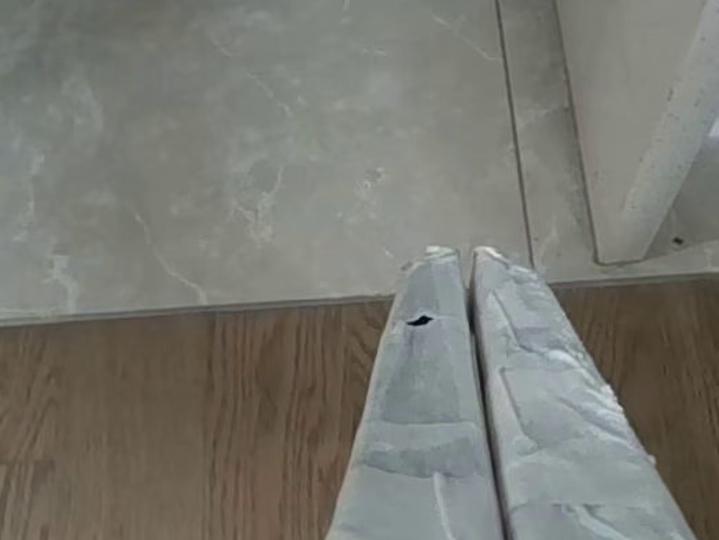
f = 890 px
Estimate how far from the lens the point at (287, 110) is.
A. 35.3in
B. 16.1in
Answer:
A. 35.3in
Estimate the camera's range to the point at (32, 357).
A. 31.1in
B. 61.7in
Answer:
A. 31.1in
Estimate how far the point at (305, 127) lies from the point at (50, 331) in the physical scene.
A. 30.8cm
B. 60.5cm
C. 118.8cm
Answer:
A. 30.8cm
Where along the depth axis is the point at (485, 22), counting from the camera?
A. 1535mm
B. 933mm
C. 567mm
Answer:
B. 933mm
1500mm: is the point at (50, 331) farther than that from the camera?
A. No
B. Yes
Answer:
A. No
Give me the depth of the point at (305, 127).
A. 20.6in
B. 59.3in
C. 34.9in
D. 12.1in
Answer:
C. 34.9in
